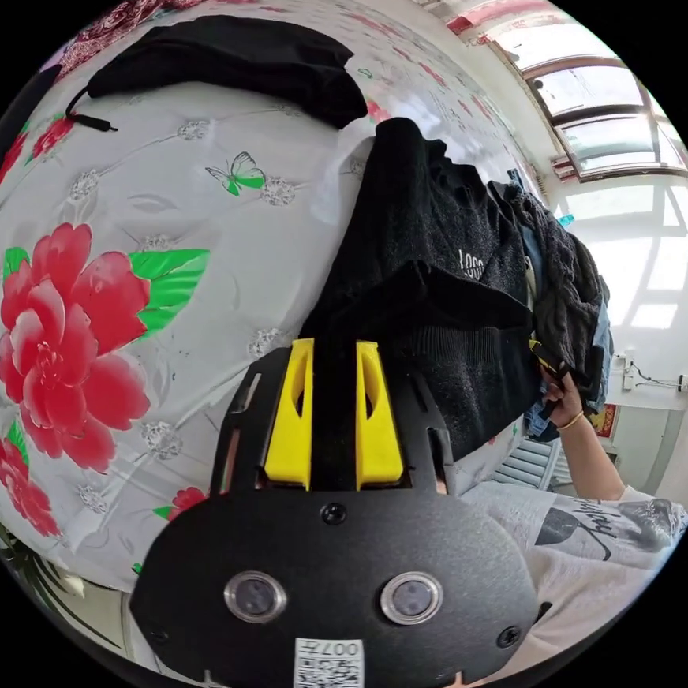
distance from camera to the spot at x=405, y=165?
It's roughly 194 millimetres from the lens.

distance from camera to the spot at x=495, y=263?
It's roughly 370 millimetres from the lens.

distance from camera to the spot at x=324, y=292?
It's roughly 186 millimetres from the lens.

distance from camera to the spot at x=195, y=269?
It's roughly 145 millimetres from the lens.

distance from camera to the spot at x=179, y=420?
It's roughly 141 millimetres from the lens.

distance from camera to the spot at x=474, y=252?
It's roughly 338 millimetres from the lens.

